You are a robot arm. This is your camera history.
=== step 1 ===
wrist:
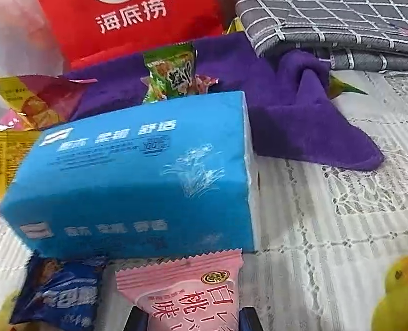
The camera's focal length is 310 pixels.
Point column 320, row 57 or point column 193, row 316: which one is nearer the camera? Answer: Point column 193, row 316.
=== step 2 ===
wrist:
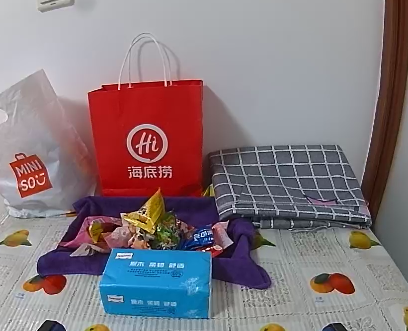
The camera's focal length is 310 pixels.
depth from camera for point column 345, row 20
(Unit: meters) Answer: 0.634m.
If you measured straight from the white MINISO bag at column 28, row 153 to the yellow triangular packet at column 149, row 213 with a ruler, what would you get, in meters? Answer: 0.299m.
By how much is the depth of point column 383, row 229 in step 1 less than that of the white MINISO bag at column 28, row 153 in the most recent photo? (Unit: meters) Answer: 0.415m.
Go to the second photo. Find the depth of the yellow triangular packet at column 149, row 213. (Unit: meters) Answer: 0.528m.
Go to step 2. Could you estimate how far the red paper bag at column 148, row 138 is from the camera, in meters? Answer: 0.616m.
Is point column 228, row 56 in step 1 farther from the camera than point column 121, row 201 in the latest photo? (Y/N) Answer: N.
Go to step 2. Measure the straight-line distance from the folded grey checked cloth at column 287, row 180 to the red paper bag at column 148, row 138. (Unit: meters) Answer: 0.321m.
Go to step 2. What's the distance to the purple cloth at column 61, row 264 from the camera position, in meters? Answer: 0.460m.
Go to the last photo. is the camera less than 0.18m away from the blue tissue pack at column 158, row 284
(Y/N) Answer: N.
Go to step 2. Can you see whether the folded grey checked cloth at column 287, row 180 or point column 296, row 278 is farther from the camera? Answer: The folded grey checked cloth at column 287, row 180.
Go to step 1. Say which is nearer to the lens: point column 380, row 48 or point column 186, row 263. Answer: Point column 186, row 263.
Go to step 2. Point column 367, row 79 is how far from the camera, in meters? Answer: 0.690m.
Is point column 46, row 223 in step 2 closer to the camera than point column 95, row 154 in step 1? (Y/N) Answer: N.
